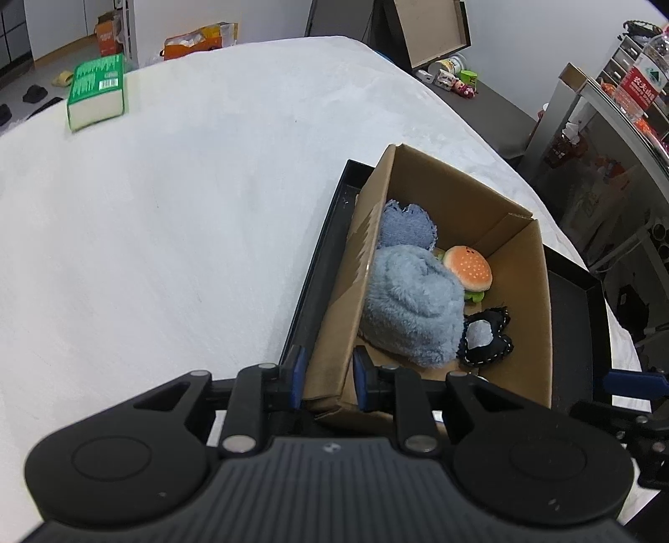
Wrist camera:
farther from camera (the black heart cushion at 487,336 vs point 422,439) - The black heart cushion at 487,336.
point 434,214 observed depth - 27 cm.
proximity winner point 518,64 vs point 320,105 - Point 320,105.
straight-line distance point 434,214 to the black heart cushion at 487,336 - 12 cm.
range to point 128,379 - 19 cm.
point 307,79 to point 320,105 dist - 9 cm.
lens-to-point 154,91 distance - 37 cm.
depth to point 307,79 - 44 cm.
